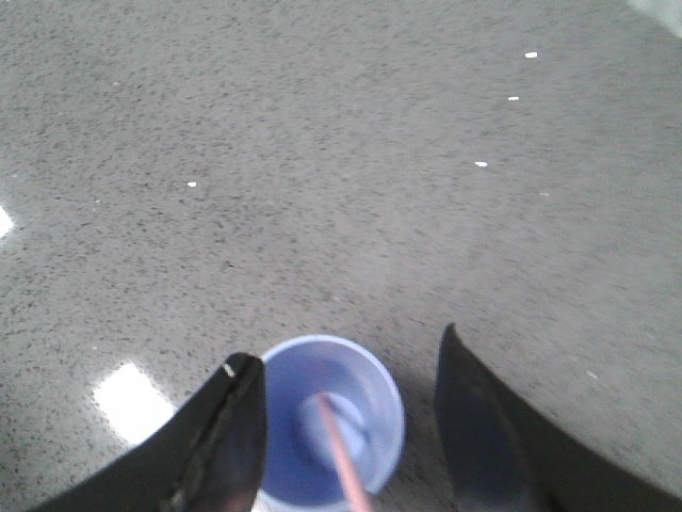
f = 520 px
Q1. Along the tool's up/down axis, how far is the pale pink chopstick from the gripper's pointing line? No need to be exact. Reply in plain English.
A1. 104 mm down.

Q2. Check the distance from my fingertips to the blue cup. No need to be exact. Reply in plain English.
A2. The fingertips are 172 mm from the blue cup.

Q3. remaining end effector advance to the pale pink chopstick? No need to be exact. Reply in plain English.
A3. Looks like 80 mm.

